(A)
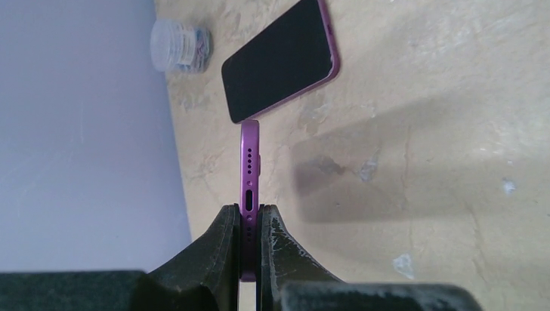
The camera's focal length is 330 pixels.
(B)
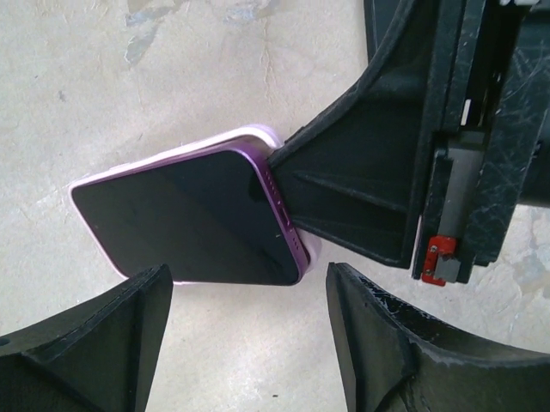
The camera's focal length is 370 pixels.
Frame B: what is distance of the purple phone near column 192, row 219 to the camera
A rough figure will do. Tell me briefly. Depth: 173 mm.
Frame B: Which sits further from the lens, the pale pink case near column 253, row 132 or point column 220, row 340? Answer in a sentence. Point column 220, row 340 is further away.
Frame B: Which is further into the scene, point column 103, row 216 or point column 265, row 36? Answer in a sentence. Point column 265, row 36 is the more distant one.
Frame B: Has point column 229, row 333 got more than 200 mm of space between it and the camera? Yes.
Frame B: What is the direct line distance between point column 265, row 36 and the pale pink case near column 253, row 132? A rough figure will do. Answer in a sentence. My estimate is 143 mm.
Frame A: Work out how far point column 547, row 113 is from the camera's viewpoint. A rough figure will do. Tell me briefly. 157 mm, roughly.
